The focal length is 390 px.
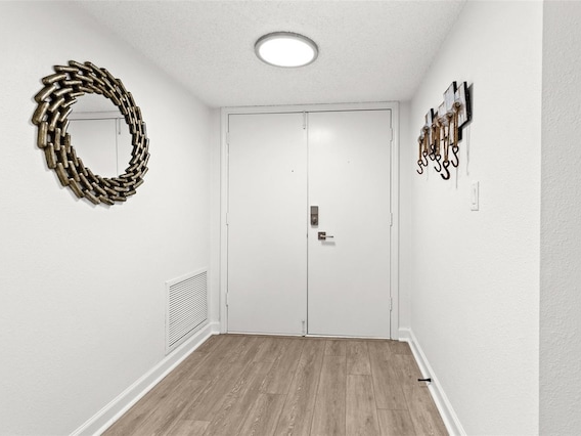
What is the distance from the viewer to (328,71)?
2.84 m

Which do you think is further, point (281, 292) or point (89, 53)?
point (281, 292)

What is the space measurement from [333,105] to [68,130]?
2438 millimetres

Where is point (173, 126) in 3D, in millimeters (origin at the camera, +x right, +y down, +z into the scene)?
(-908, -710, 3038)

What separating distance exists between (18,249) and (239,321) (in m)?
2.50

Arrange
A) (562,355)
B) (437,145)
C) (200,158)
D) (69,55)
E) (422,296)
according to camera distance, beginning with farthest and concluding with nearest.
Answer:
1. (200,158)
2. (422,296)
3. (437,145)
4. (69,55)
5. (562,355)

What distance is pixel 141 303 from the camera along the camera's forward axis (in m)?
2.58

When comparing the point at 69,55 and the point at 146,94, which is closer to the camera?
the point at 69,55

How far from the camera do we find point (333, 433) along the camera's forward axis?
6.87 feet

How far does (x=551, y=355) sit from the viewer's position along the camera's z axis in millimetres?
1161

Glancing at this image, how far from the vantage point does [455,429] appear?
6.59ft

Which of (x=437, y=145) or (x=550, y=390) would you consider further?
(x=437, y=145)

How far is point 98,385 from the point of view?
7.03 feet

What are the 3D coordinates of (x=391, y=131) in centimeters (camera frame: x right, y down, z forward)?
(95, -81, 364)

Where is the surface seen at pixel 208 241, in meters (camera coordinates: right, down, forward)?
(-0.81, 0.23, 3.85)

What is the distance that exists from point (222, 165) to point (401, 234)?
1.86 metres

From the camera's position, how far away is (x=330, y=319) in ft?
12.3

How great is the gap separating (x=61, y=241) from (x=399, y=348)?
2.78m

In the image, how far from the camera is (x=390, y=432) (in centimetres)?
210

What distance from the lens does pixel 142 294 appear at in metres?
2.59

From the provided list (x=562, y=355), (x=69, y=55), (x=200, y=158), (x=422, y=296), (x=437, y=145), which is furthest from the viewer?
(x=200, y=158)

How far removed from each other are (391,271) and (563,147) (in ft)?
8.60

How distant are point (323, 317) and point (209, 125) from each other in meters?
2.18
